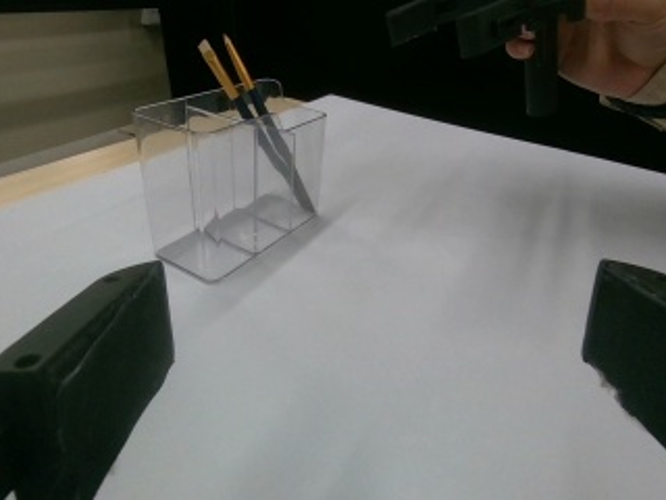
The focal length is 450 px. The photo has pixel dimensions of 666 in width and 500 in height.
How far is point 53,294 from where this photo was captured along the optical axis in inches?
10.59

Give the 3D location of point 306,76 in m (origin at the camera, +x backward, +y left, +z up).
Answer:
(-1.209, 0.070, 0.467)

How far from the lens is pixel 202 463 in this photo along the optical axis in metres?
0.190

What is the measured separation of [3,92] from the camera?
128.7 cm

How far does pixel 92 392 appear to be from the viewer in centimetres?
6.2

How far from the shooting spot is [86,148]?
1.555 meters

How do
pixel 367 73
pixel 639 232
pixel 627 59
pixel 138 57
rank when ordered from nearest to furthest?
pixel 627 59
pixel 639 232
pixel 367 73
pixel 138 57

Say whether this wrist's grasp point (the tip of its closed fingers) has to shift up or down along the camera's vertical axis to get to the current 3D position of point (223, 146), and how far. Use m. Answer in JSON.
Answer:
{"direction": "up", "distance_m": 0.065}

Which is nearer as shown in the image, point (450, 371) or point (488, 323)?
point (450, 371)

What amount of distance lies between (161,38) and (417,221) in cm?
167.3

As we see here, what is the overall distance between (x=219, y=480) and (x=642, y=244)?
15.11 inches

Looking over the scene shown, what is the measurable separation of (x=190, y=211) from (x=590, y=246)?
1.046ft

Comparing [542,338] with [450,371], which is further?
[542,338]

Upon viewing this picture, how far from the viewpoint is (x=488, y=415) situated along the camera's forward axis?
224 mm

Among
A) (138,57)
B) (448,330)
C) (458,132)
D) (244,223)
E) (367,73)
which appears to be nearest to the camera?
(448,330)

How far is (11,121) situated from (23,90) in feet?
0.329

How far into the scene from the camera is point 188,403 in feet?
0.706

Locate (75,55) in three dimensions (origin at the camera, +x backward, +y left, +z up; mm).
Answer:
(-1432, 824, 624)

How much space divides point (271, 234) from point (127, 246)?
10.1 cm

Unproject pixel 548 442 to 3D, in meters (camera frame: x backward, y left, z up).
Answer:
(-0.214, -0.102, -0.092)

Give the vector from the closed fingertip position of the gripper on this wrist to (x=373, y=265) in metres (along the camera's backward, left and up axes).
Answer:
(-0.213, -0.020, -0.004)

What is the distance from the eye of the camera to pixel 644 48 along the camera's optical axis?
0.317 meters

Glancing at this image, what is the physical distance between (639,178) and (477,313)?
0.363 meters

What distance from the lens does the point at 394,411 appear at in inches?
8.73

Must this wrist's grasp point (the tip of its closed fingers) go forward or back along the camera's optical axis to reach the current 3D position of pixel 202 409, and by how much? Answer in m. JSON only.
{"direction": "forward", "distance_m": 0.099}

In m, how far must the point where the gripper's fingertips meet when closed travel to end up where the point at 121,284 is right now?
0.059

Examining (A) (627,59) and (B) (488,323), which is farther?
(A) (627,59)
